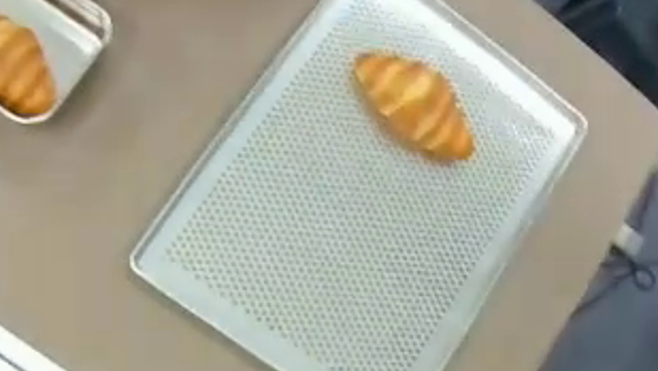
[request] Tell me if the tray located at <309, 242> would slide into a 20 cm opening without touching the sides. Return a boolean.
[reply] false
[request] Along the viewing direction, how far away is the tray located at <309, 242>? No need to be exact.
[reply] about 29 in
